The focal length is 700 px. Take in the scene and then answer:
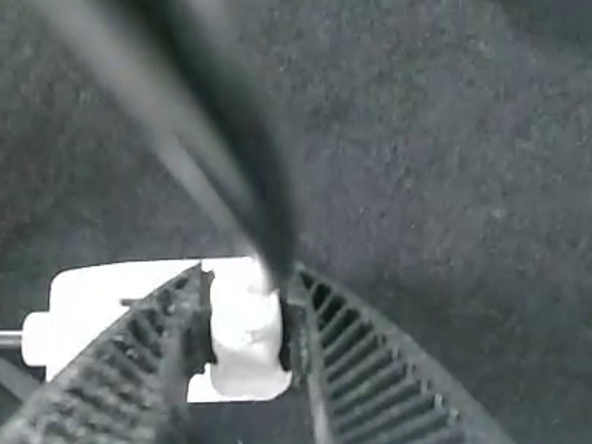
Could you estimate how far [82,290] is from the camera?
0.153 metres

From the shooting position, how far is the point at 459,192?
6.63 inches

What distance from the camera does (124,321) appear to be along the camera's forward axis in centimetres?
11.1

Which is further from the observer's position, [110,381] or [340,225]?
[340,225]

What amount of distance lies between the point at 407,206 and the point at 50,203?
8.7 cm

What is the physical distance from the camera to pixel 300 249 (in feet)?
0.547

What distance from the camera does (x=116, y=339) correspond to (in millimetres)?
105

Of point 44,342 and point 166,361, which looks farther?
point 44,342

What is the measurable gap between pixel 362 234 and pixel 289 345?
0.049m

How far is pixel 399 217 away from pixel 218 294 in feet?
0.200

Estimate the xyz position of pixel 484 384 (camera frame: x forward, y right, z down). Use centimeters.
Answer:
(15.8, 4.2, 3.6)

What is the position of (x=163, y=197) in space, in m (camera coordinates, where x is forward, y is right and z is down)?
(0.171, -0.032, -0.006)

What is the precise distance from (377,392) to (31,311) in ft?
0.328

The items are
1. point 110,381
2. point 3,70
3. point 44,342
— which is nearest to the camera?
point 110,381

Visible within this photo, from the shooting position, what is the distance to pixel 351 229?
16.7cm

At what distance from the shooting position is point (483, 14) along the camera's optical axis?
179 millimetres

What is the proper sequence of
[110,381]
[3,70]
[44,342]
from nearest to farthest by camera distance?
[110,381] < [44,342] < [3,70]

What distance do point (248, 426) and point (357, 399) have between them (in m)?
0.067

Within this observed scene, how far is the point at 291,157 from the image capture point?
0.172 metres

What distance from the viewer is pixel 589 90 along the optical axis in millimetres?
173

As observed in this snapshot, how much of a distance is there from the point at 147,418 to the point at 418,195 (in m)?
0.096

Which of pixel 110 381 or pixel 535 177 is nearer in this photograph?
pixel 110 381

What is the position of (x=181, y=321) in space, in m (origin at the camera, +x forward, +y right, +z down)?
(0.112, -0.018, 0.016)
